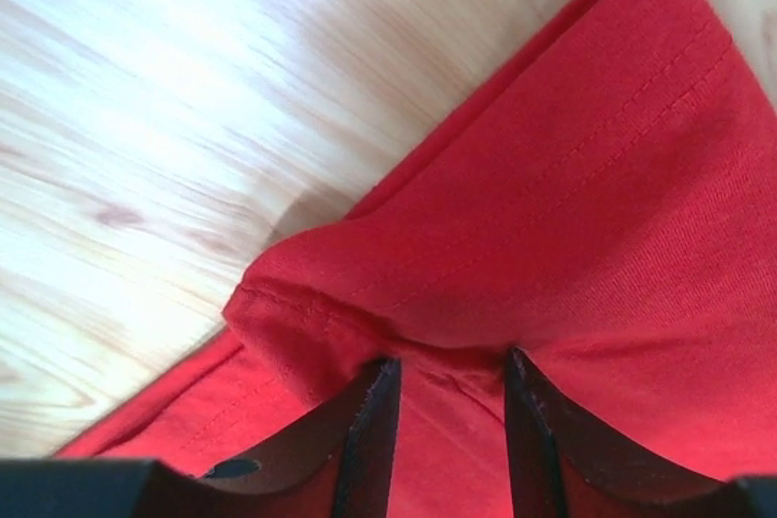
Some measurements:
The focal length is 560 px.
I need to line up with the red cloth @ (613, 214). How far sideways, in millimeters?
36 millimeters to the right
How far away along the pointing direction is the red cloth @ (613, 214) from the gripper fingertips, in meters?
0.013 meters
